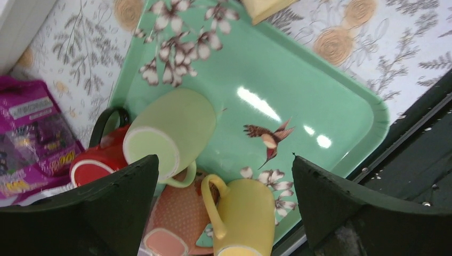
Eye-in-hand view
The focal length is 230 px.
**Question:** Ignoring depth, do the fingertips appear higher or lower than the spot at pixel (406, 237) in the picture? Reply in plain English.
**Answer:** The fingertips are higher in the picture.

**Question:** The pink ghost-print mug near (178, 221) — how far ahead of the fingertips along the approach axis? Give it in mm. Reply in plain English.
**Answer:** Along where the gripper points, the separation between its tips and the pink ghost-print mug near (178, 221) is 6 mm.

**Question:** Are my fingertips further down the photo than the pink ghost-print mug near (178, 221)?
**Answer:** No.

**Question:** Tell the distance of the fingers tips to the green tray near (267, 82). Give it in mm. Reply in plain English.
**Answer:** From the fingertips, the distance to the green tray near (267, 82) comes to 151 mm.

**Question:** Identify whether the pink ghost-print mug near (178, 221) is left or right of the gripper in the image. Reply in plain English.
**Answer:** Relative to the gripper, the pink ghost-print mug near (178, 221) is on the left.

